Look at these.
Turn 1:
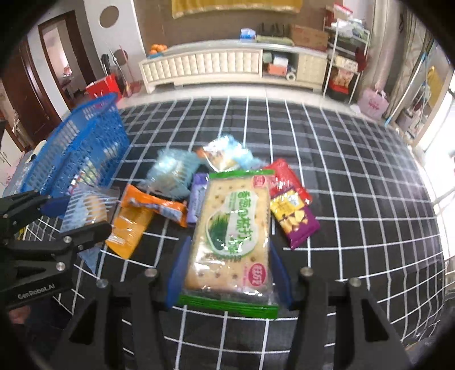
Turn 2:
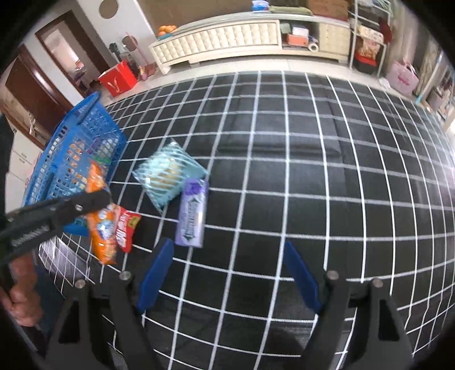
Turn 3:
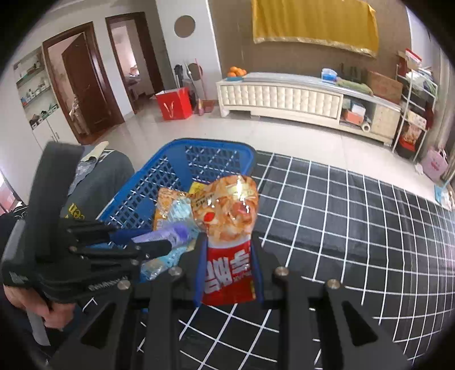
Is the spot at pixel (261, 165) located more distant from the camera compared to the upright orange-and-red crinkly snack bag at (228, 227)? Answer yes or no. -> yes
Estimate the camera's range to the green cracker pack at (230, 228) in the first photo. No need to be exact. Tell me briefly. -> It's 12 centimetres away.
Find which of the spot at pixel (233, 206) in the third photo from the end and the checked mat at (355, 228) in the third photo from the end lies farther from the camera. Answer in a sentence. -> The checked mat at (355, 228) in the third photo from the end is the more distant one.
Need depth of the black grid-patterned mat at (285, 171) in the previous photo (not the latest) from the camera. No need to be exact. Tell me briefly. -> It's 20 centimetres away.
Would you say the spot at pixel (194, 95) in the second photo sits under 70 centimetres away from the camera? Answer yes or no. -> yes
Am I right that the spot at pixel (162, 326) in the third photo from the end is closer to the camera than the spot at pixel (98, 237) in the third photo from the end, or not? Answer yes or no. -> no
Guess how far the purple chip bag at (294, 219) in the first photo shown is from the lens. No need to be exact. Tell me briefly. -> Roughly 21 centimetres.
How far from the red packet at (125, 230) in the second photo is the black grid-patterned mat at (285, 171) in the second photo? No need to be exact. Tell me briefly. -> Straight line: 22 centimetres.
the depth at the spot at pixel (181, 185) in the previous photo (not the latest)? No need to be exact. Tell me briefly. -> Roughly 21 centimetres from the viewpoint.
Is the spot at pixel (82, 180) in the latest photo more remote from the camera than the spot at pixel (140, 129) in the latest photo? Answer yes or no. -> no
